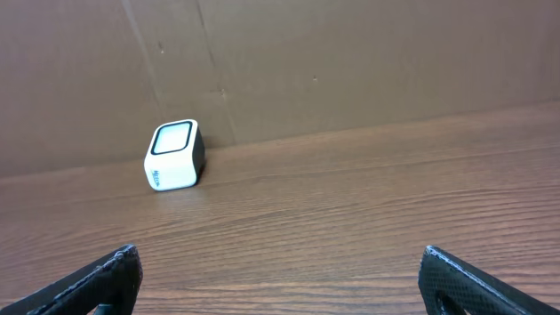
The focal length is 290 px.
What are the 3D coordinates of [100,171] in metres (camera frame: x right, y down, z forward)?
(-0.421, 0.032, 0.667)

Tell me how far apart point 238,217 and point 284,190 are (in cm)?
8.5

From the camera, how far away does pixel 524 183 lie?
0.371 m

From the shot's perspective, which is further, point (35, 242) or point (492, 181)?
point (35, 242)

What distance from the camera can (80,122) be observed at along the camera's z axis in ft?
2.205

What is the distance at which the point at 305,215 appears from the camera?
39.4 cm

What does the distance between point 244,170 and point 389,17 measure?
384mm

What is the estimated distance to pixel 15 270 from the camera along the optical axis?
1.309 ft

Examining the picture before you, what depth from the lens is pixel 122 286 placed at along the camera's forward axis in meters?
0.084

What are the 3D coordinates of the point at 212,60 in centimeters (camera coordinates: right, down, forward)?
(-13.7, -19.6, 57.8)

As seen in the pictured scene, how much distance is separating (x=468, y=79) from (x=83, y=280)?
0.660 meters

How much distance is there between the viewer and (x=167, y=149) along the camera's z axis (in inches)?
20.57

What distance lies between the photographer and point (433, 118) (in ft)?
1.933

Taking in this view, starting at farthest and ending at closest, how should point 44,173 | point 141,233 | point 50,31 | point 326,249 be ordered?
point 44,173 > point 50,31 > point 141,233 > point 326,249

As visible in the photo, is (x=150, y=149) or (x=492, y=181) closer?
(x=492, y=181)

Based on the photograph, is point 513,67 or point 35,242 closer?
point 35,242

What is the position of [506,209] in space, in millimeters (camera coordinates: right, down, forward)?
(265, 61, 337)

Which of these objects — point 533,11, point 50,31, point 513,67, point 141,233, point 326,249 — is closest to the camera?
point 326,249

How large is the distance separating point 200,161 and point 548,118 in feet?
2.075

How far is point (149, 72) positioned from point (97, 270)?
24.07 inches

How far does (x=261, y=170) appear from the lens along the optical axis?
0.530 m

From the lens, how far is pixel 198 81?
1.973 feet

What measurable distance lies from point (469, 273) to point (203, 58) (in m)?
0.591
